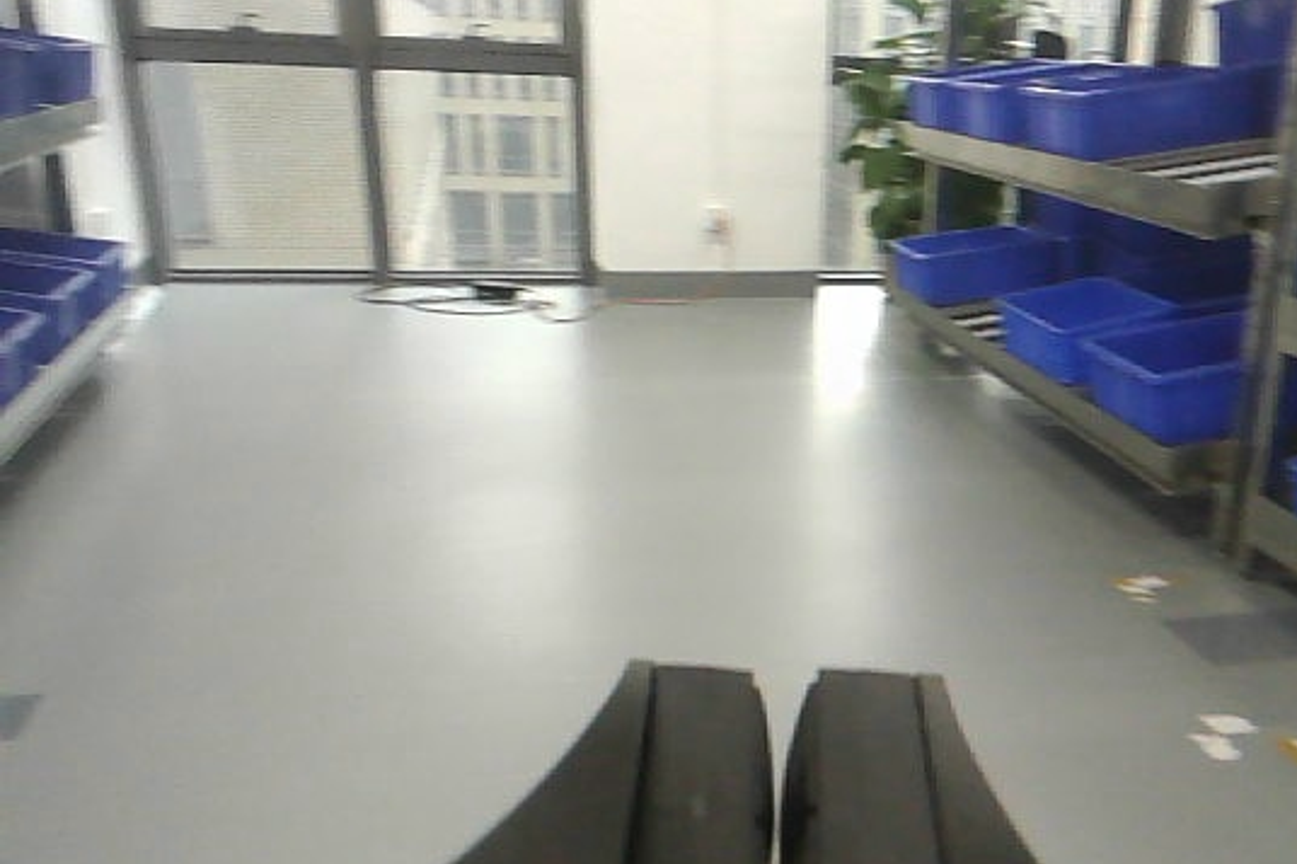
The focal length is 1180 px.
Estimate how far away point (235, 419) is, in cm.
323.5
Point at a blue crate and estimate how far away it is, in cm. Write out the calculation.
Pixel: (1116, 308)
Endpoints: (1005, 347), (1175, 311)
Size in pixels = √((1175 − 1005)² + (347 − 311)²) = 174 px
True size ≈ 44.4 cm
Distance from the camera = focal length × true size / size in pixels = 1180 × 44.4 / 174 = 301.1 cm
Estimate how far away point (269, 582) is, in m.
2.193
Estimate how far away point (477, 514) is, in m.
2.394
